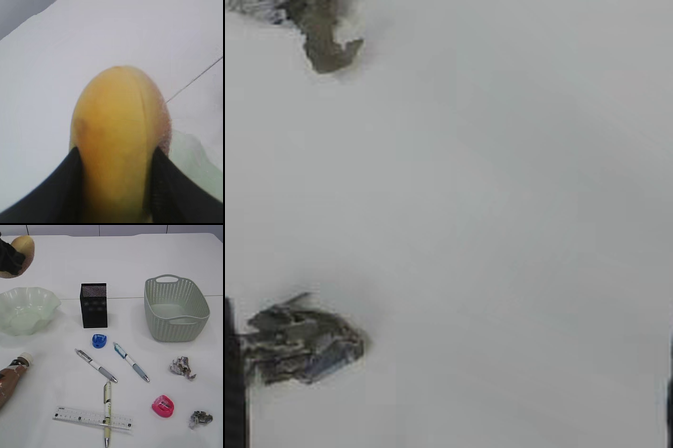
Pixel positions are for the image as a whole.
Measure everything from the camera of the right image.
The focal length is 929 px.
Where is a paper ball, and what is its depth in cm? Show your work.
Location: (300, 342)
Edges: (283, 305), (315, 380)
Span in the image = √((315 − 283)² + (380 − 305)²) = 82 px
True span ≈ 2.7 cm
Depth = focal length × true span ÷ span in the image = 929 × 2.7 ÷ 82 = 30.6 cm
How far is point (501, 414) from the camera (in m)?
0.307
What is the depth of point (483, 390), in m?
0.309
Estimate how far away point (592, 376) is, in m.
0.305
